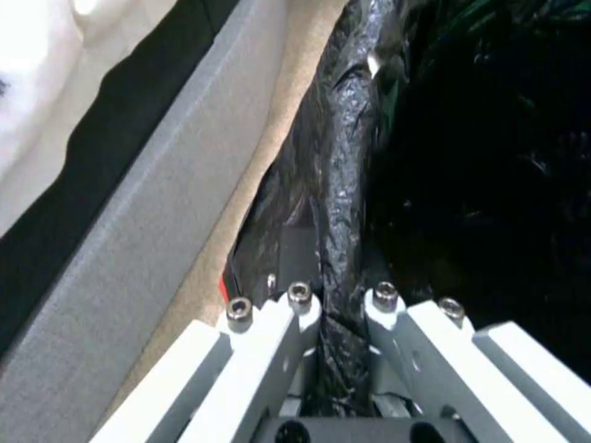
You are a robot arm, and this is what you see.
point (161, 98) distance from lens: 17.0 inches
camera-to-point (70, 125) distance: 11.6 inches
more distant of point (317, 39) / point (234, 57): point (317, 39)
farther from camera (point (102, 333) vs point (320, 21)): point (320, 21)
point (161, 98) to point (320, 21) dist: 23.9 inches
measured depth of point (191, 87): 18.7 inches
